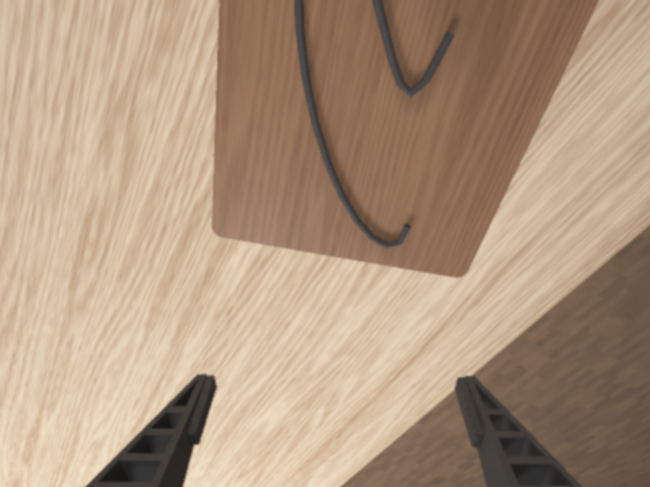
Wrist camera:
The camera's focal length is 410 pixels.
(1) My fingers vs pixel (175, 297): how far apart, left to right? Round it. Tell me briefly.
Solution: For pixel (175, 297): 15 centimetres to the left.
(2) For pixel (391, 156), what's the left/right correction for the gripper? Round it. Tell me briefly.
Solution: Roughly 4 centimetres to the right.
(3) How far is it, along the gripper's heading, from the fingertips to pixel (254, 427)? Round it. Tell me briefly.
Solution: Around 23 centimetres forward.
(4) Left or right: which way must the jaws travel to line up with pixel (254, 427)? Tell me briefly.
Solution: Pixel (254, 427)? left.
